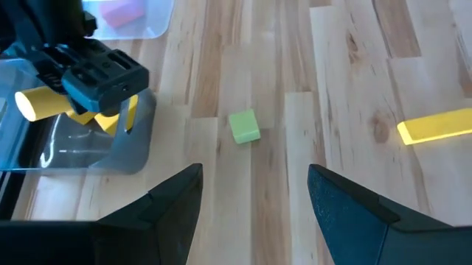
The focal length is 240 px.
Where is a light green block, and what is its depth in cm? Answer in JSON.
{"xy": [243, 122], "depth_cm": 28.0}
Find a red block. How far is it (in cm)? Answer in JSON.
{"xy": [119, 12], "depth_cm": 37.8}
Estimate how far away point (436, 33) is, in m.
0.313
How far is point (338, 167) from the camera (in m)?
0.274
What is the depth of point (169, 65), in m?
0.365
